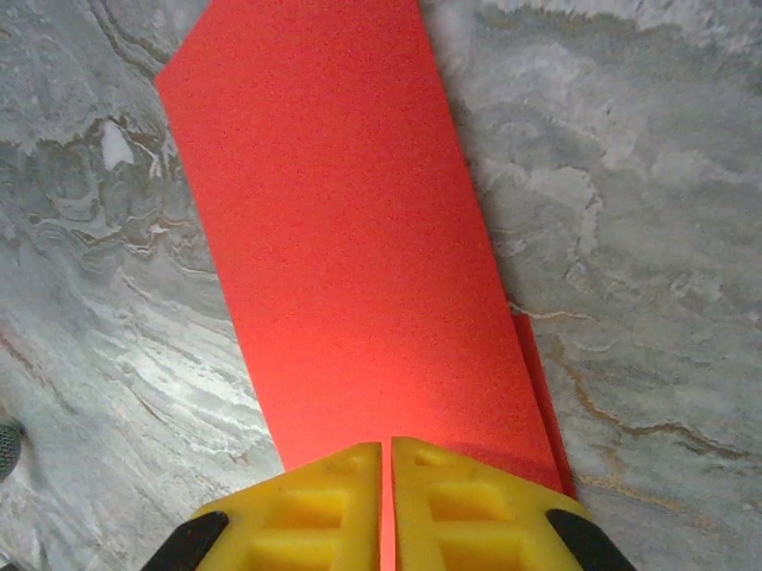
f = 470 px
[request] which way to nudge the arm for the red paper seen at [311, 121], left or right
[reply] left
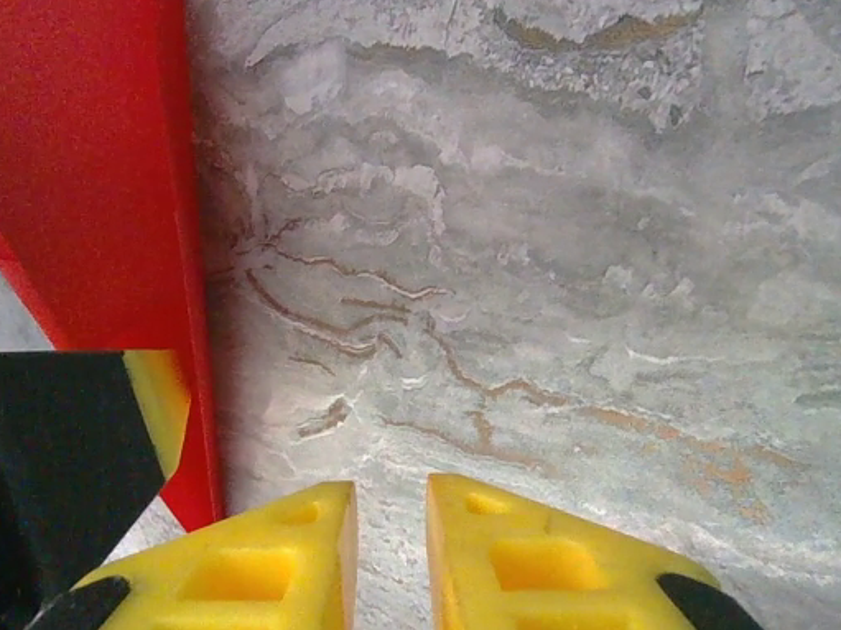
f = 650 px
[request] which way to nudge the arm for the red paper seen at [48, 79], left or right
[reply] left
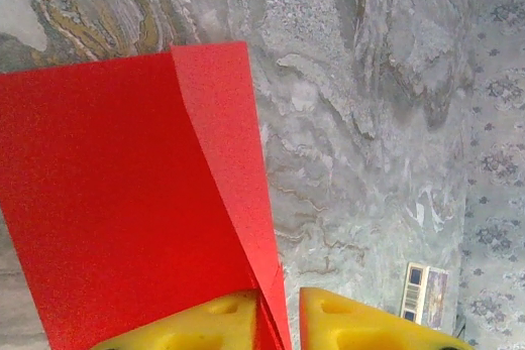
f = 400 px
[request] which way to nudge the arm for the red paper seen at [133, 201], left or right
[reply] left
